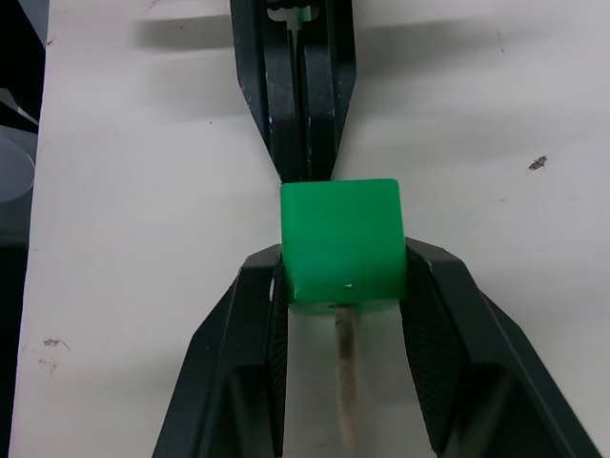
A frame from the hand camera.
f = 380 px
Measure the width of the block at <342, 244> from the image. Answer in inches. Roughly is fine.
1
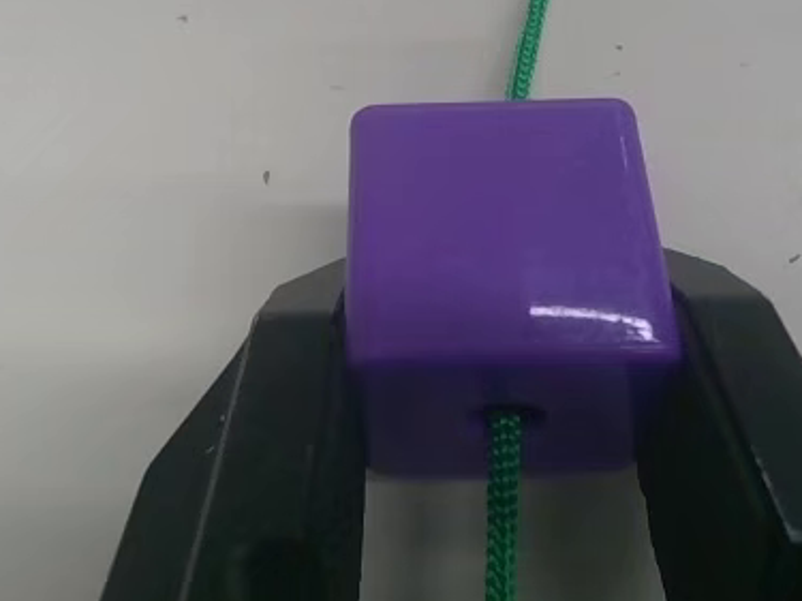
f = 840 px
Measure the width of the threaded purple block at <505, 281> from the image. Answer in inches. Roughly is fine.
1
